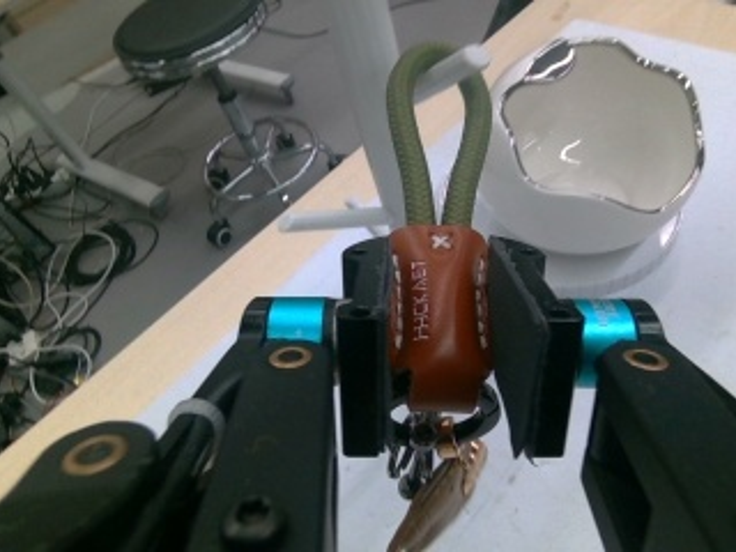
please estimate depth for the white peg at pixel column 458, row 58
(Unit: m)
0.139m, roughly.
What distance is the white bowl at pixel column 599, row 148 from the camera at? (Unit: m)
Its depth is about 0.301m.
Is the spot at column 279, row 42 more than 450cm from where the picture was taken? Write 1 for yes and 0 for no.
0
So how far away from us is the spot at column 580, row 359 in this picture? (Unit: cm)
Close to 7.7cm.
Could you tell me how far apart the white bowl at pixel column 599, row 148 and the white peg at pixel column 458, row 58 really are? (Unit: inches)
Approximately 7.9in.
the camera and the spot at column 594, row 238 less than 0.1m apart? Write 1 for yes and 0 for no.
0
